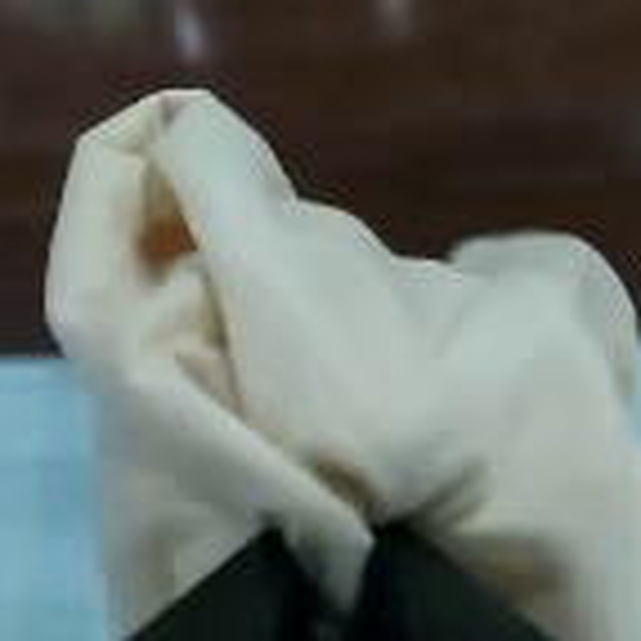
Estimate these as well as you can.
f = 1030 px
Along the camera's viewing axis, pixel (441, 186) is 61.1 cm out.
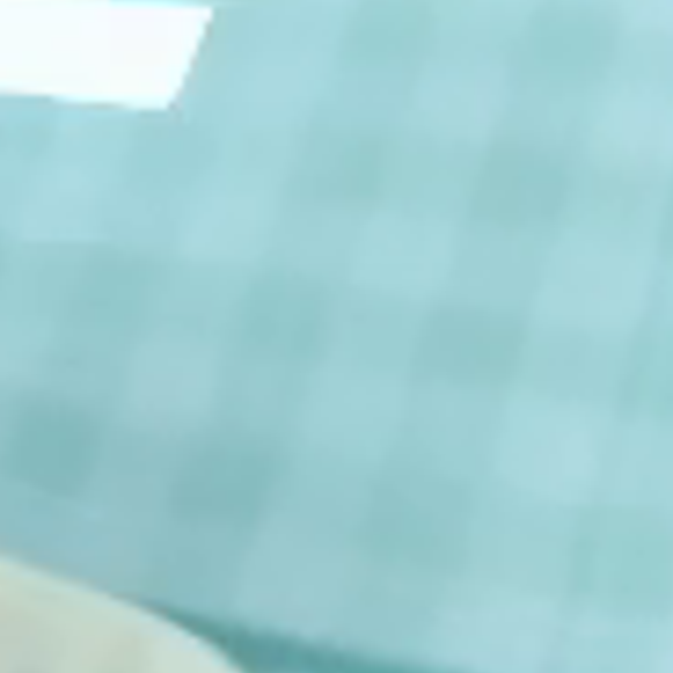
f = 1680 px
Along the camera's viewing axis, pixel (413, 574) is 62.3 cm out.
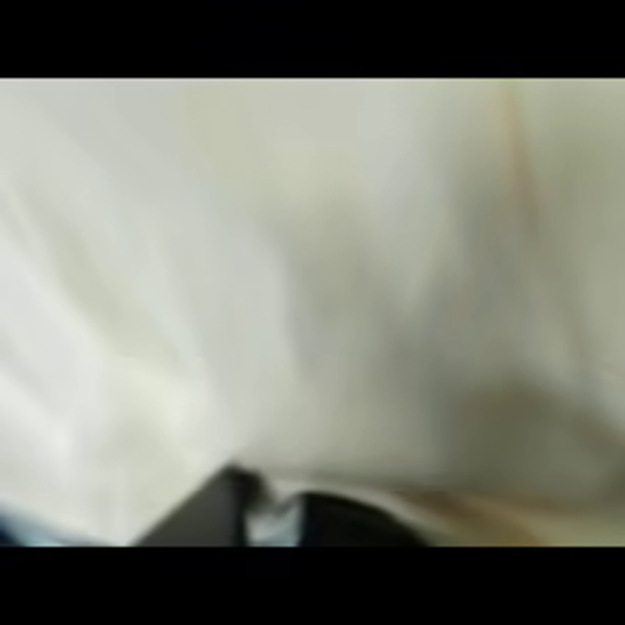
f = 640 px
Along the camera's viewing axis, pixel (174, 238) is 16.1 cm out.
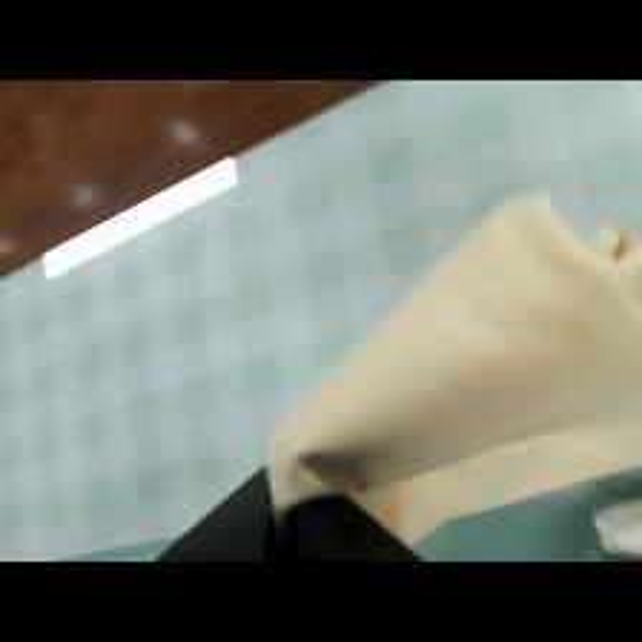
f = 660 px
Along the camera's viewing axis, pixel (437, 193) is 55.9 cm out.
